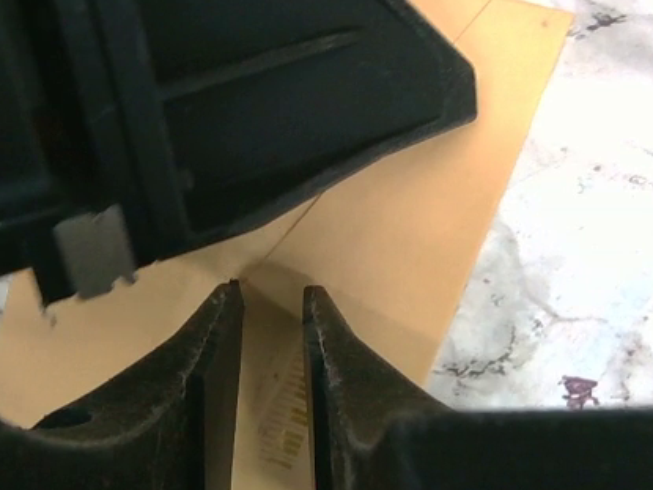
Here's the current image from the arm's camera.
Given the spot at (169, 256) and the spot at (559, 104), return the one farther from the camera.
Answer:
the spot at (559, 104)
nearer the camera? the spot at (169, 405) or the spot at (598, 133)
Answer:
the spot at (169, 405)
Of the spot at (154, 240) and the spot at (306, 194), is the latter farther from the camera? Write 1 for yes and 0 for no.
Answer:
1
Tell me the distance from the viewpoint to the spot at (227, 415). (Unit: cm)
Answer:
12.6 centimeters
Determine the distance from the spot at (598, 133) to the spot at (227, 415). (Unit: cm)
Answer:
10.3 centimeters
